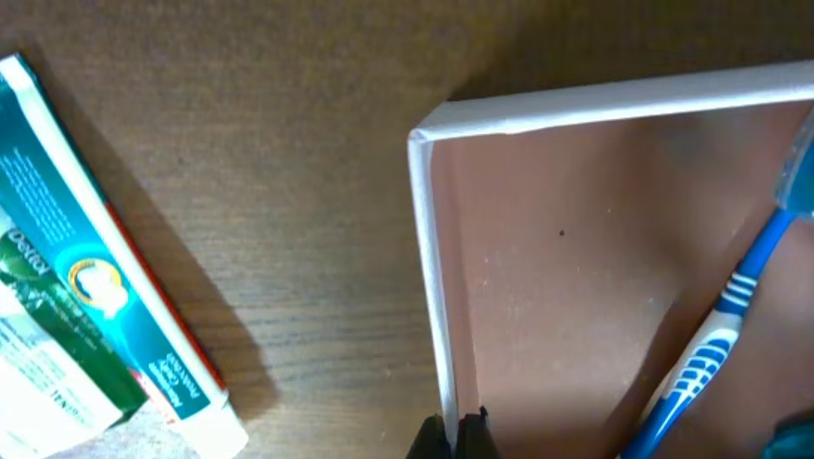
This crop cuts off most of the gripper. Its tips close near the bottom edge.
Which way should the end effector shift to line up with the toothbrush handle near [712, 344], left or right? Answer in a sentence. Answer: To center on the toothbrush handle near [712, 344], the arm must translate right.
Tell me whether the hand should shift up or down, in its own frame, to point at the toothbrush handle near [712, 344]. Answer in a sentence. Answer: In gripper coordinates, pointing straight at the toothbrush handle near [712, 344] requires the gripper to move down.
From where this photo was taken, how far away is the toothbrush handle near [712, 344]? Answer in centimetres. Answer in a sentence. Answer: Seen from the camera, the toothbrush handle near [712, 344] lies at a depth of 16.8 cm.
